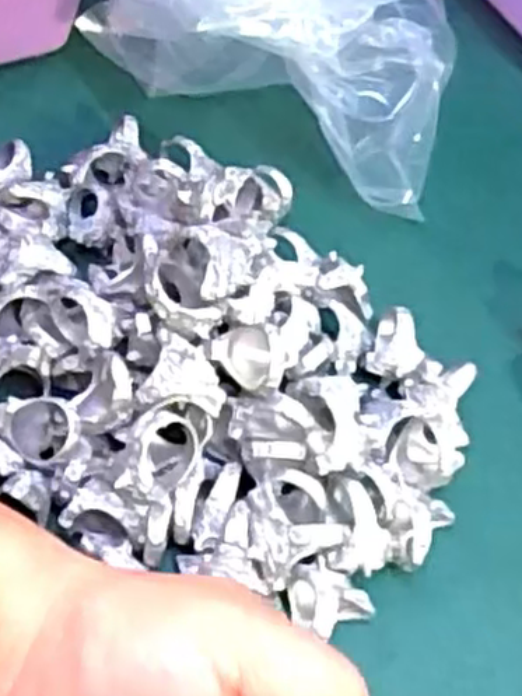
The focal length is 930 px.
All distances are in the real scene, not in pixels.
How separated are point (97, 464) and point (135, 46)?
237 mm

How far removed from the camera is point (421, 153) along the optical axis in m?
0.436

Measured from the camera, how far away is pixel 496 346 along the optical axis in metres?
0.415

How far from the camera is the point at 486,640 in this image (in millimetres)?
338

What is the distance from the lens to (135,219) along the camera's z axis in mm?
382

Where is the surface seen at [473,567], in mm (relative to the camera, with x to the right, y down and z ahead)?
(74, 75, 353)

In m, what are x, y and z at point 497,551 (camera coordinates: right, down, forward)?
(0.083, 0.070, 0.357)

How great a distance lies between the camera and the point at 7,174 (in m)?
0.403

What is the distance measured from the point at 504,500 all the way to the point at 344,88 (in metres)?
0.178

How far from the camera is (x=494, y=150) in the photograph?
48.7 cm

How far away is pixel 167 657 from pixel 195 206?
190 millimetres

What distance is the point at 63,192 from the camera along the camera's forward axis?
41.0 cm

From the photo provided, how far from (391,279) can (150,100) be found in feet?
0.512

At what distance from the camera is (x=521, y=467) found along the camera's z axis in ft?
1.247

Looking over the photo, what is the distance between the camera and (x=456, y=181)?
476 mm

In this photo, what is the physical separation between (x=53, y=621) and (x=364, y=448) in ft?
0.441

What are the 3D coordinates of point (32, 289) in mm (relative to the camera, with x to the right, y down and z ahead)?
(-91, -24, 367)
